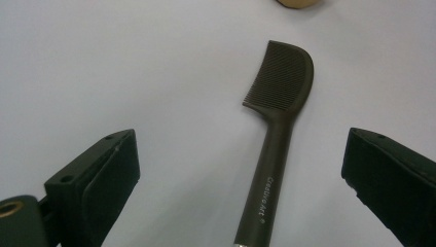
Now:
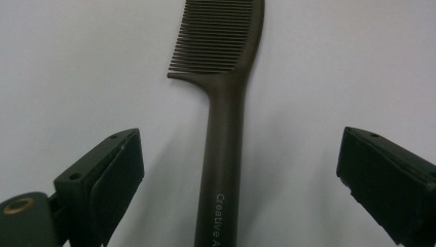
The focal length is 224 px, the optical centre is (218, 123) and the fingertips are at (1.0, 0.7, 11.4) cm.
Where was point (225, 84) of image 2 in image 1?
[280, 117]
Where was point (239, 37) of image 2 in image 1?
[293, 90]
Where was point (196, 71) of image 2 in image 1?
[262, 105]
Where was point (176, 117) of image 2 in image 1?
[241, 132]
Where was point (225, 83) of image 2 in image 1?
[280, 117]
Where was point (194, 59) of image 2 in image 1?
[261, 98]
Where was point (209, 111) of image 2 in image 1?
[266, 134]
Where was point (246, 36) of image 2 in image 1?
[299, 91]
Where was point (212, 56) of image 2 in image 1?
[274, 98]
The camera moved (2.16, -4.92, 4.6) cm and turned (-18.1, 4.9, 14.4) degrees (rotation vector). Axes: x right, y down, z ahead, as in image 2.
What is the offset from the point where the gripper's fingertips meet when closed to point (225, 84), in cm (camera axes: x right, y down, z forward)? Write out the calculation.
Same point in image 1: (280, 117)
Lens distortion: small
With the camera's turn undone = (280, 117) rotated by (18.1, -4.9, -14.4) degrees = (251, 31)
Shift in y = 31 − 84 = -53 px
Pixels from centre = 31 − 123 = -92 px
Depth = (focal length × move down − pixels from centre × move ahead) / shift = (224 × (-4.92) − (-92) × 4.6) / (-53) = (-1102.08 − (-423.2)) / (-53) = -678.88 / (-53) = 12.8 cm
Right of the camera = (x − centre x) × depth / focal length = (225 − 218) × 12.8 / 224 = 0.4 cm
Down from the camera = (y − centre y) × depth / focal length = (84 − 123) × 12.8 / 224 = -2.2 cm
From the fingertips = (right, down, depth) − fingertips = (0.4, -2.2, 12.8) − (1.0, 0.7, 11.4) = (-0.6, -2.9, 1.4) cm
Between the fingers? no
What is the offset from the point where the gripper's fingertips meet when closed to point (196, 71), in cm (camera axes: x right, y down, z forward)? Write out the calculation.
Same point in image 1: (262, 105)
Lens distortion: small
With the camera's turn undone = (262, 105) rotated by (18.1, -4.9, -14.4) degrees = (230, 22)
Shift in y = 22 − 71 = -49 px
Pixels from centre = 22 − 123 = -101 px
Depth = (focal length × move down − pixels from centre × move ahead) / shift = (224 × (-4.92) − (-101) × 4.6) / (-49) = (-1102.08 − (-464.6)) / (-49) = -637.48 / (-49) = 13.0 cm
Right of the camera = (x − centre x) × depth / focal length = (196 − 218) × 13.0 / 224 = -1.3 cm
Down from the camera = (y − centre y) × depth / focal length = (71 − 123) × 13.0 / 224 = -3.0 cm
From the fingertips = (right, down, depth) − fingertips = (-1.3, -3.0, 13.0) − (1.0, 0.7, 11.4) = (-2.3, -3.7, 1.6) cm
Between the fingers? no
